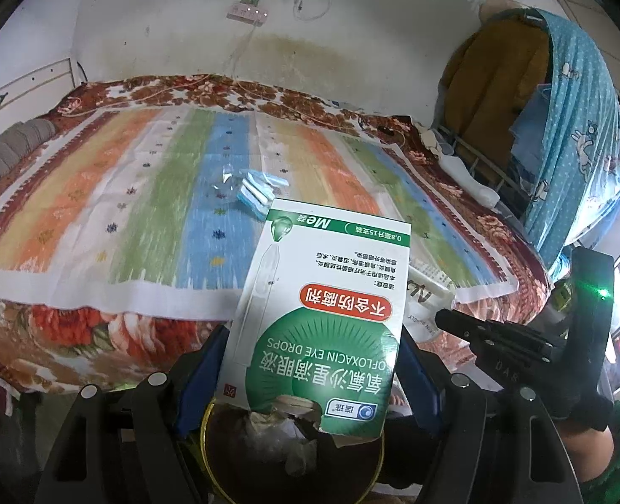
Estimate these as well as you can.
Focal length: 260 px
The camera sees the spot at pixel (286, 73) at a depth of 106.8 centimetres.
From the look of it, the spot at pixel (434, 236) is 62.0 centimetres from the camera.
The camera sees the spot at pixel (244, 232) at a depth of 41.3 centimetres.
The picture puts the spot at pixel (458, 290) at a depth of 48.7 centimetres.
The real-world distance between the spot at pixel (226, 256) and the spot at pixel (191, 320) is approximately 11.6 centimetres.
Taking depth into account, the spot at pixel (493, 186) and the spot at pixel (244, 232) are 118.4 centimetres apart.
